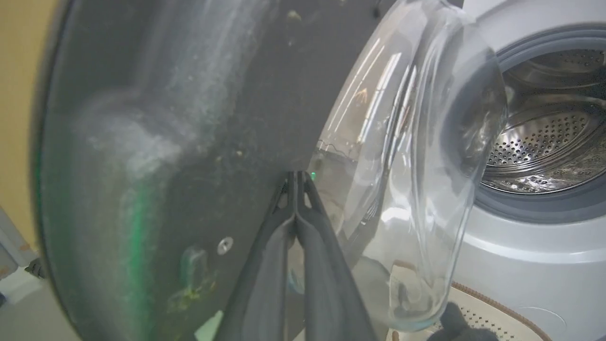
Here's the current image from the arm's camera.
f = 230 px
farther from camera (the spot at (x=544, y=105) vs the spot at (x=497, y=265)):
spot at (x=544, y=105)
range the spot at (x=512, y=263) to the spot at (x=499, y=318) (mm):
121
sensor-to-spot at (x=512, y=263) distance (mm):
462
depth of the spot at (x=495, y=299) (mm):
513
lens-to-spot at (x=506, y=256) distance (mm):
461
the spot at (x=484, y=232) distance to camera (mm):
479
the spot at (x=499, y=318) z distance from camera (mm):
462
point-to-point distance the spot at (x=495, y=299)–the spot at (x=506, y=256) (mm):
134
